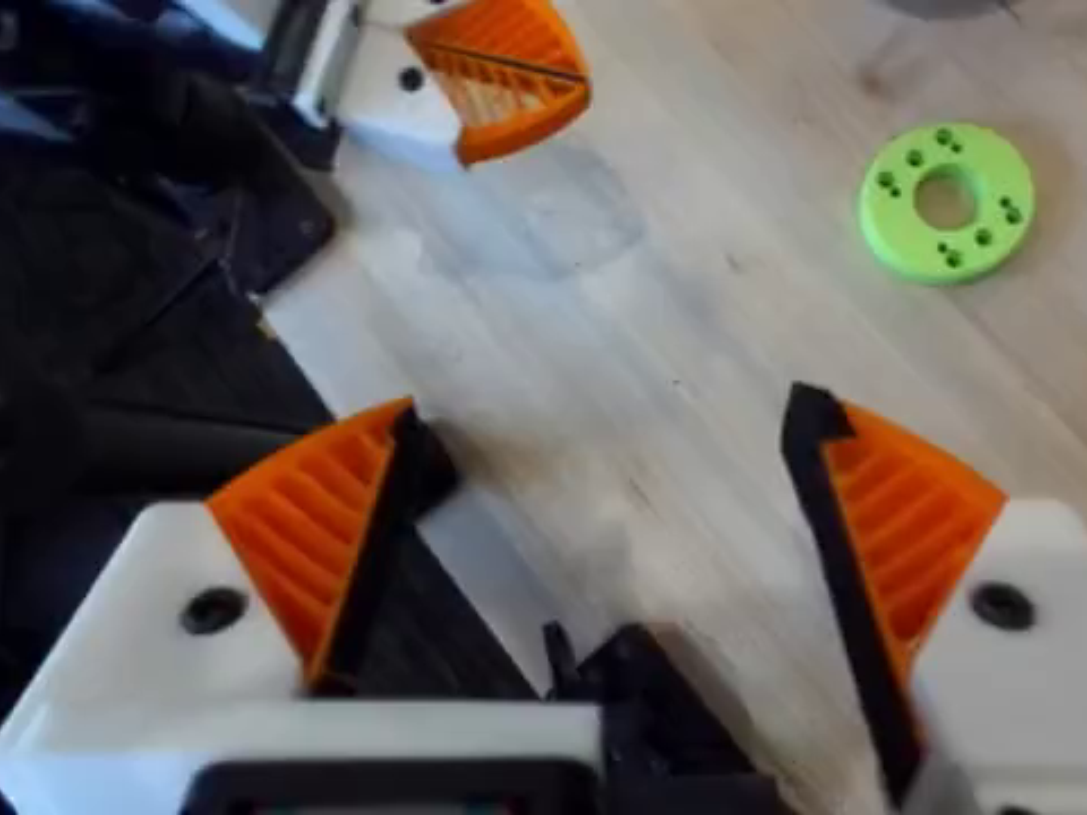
How much jaw opening does the green disc require? (Unit: mm) Number only.
92
